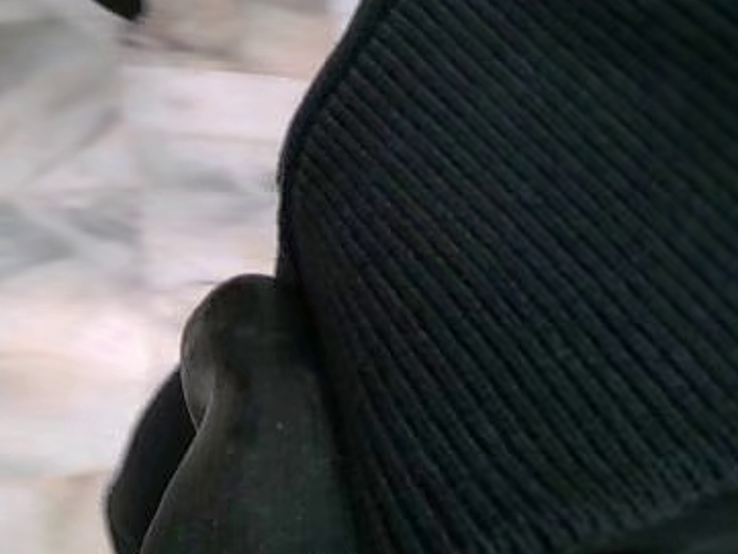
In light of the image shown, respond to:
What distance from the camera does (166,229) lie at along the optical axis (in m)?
0.955

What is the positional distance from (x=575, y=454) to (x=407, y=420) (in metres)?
0.011

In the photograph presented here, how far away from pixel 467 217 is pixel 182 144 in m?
1.002

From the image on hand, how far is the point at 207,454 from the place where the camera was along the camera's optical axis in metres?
0.060

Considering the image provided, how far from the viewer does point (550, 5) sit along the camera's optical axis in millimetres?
69

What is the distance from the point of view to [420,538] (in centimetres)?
5.7

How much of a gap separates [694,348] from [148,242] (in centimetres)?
92.2

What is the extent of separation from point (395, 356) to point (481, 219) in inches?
0.49

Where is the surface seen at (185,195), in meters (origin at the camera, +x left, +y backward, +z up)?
(0.218, -0.985, 0.097)

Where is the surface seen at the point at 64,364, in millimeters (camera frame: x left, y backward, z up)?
(318, -849, -92)

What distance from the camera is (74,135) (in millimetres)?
1008

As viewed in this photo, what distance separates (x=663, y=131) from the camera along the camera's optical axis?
0.064 m

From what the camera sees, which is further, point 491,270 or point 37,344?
point 37,344

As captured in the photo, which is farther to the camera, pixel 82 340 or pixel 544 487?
pixel 82 340

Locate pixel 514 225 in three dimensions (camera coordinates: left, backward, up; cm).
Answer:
(-1.1, -6.5, 0.4)

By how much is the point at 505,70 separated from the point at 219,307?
3.2cm

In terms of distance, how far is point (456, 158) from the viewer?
0.222 ft

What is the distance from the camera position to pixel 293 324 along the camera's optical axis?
6.9 centimetres

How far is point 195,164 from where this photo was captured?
1.012 m

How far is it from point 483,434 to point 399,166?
2.3cm

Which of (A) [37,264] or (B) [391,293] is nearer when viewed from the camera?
(B) [391,293]
